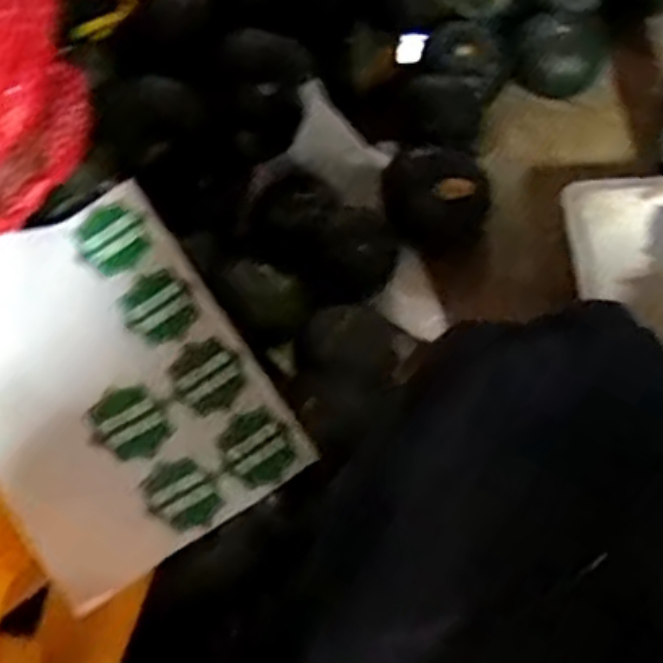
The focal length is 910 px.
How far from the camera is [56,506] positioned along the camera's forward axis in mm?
625

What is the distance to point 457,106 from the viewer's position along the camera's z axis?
0.898 metres

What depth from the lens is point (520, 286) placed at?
2.807ft

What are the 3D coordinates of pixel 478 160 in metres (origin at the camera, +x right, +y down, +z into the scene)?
(0.151, -0.176, 0.914)

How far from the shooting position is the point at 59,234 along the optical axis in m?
0.714

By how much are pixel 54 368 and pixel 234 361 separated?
126 mm

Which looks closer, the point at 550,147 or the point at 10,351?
the point at 10,351

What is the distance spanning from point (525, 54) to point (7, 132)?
0.534 m

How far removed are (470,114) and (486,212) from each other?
0.407ft

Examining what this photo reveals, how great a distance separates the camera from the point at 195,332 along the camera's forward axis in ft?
2.324

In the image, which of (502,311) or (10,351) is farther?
(502,311)

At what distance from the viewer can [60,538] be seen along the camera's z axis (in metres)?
0.624

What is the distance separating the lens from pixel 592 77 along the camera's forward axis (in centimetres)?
91.7

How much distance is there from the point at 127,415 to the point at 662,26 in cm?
72.5

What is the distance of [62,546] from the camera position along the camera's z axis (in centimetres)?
62.3

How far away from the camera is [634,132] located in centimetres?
89.2

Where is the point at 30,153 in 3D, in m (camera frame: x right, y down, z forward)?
(-0.221, -0.132, 0.692)

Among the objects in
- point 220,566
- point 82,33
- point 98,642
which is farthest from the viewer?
point 82,33

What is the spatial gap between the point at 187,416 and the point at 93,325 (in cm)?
9.7

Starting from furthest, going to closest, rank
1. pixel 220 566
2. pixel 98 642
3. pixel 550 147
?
pixel 550 147 > pixel 220 566 > pixel 98 642

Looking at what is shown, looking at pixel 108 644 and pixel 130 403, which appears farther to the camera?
pixel 130 403

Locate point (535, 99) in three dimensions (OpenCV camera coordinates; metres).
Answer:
(0.215, -0.245, 0.936)

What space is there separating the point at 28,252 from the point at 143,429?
0.154 metres
